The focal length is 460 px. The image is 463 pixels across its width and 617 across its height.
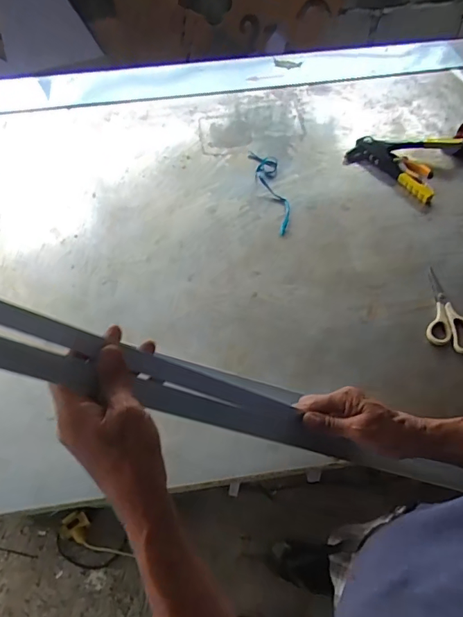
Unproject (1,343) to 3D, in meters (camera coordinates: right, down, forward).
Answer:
(-0.169, 0.026, 0.335)

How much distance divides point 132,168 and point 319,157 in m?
0.463

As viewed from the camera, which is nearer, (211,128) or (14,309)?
(14,309)

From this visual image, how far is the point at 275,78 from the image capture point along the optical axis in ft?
4.680

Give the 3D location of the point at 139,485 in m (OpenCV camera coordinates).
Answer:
(-0.068, 0.130, 0.336)

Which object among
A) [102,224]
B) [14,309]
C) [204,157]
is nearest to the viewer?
[14,309]

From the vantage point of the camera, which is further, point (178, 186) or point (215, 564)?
point (215, 564)

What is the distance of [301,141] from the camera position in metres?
1.185

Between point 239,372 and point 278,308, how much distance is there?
15.3 cm

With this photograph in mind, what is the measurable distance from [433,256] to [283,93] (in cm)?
66.7

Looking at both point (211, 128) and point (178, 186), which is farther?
point (211, 128)

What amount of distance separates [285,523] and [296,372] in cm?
72.4

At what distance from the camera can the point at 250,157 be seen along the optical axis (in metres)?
1.133

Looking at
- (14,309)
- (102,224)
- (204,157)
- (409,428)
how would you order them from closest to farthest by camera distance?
(14,309)
(409,428)
(102,224)
(204,157)

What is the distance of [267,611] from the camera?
1199 millimetres

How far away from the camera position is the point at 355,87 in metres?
1.332

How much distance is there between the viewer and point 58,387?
1.142 ft

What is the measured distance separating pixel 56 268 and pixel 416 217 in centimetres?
76.9

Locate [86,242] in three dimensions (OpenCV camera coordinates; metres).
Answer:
(-0.303, -0.137, 0.954)

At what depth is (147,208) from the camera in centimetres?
99.1

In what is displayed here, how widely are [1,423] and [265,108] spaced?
101.4cm

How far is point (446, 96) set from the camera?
1314mm

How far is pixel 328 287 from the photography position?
35.16 inches
